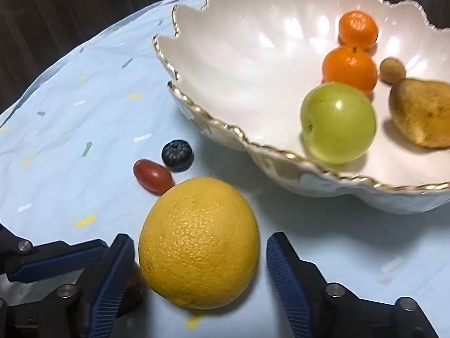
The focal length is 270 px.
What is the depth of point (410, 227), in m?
0.122
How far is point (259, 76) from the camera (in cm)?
22.2
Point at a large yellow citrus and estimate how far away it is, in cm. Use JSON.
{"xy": [199, 242], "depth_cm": 9.5}
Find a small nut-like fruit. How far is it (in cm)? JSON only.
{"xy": [392, 70], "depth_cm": 17.7}
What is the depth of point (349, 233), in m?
0.131
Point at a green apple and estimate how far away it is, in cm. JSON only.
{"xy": [338, 123], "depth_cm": 12.5}
